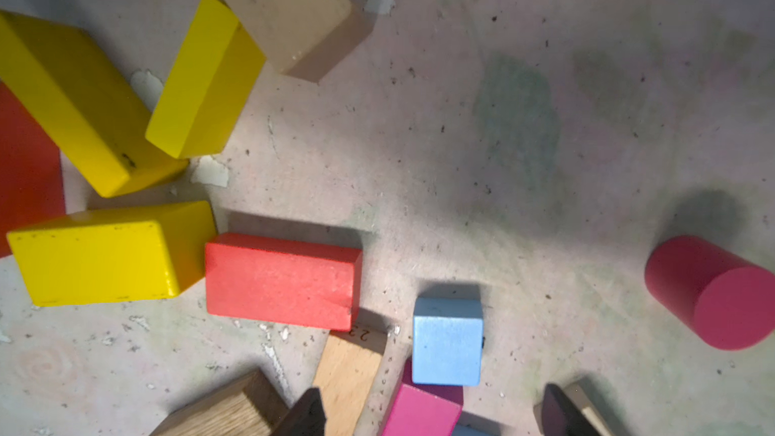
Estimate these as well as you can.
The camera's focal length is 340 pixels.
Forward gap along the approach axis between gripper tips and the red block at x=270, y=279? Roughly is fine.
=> 5 centimetres
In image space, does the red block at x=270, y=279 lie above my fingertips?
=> Yes
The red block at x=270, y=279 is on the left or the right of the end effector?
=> Left
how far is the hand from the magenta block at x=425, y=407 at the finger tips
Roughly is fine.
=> 6 centimetres
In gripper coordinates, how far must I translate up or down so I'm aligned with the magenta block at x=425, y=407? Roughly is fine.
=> Down 5 centimetres
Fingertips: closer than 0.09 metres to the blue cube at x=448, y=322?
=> Yes
